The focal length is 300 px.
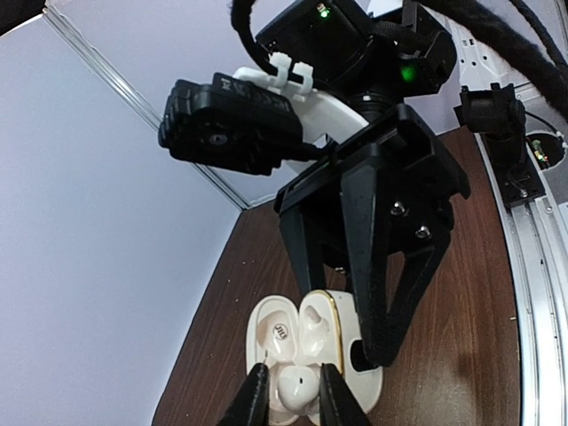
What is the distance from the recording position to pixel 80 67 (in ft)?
2.114

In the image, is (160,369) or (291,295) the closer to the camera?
(291,295)

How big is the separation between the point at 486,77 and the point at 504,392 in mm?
375

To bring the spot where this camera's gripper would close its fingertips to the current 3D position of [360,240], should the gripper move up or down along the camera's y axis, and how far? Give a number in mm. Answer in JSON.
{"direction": "up", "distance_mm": 46}

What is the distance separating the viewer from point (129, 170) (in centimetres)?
72.3

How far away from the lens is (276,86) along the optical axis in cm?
11.5

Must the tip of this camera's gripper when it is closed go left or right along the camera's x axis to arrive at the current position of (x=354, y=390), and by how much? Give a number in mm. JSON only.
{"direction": "right", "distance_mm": 21}

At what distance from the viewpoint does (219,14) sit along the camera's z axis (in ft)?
1.760

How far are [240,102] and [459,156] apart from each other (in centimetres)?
51.2

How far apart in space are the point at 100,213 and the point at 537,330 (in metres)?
0.857

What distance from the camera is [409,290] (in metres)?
0.120

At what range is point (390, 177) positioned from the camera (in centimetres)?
11.9

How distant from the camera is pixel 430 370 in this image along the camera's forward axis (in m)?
0.300

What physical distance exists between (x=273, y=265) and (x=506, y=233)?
463 mm

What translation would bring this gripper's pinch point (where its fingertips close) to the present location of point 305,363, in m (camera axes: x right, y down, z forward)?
(0.004, 0.001, 0.013)

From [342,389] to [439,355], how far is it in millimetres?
306

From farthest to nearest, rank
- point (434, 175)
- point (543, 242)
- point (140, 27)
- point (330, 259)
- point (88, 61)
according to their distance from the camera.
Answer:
point (88, 61), point (140, 27), point (543, 242), point (330, 259), point (434, 175)

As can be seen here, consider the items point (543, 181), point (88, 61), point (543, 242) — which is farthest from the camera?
point (88, 61)

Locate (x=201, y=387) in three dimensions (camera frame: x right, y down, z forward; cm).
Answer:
(-18.7, 34.0, 53.3)

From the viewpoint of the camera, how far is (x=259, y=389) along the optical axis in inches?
2.98

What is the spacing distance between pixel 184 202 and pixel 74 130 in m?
0.381

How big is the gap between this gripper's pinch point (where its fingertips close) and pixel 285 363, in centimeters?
1.6

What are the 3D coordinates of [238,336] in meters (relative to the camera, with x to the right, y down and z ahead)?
(-0.108, 0.231, 0.567)

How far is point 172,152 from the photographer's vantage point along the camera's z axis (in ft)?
0.354

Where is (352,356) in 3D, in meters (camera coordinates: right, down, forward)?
(0.022, 0.048, 0.098)

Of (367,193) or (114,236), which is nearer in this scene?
(367,193)
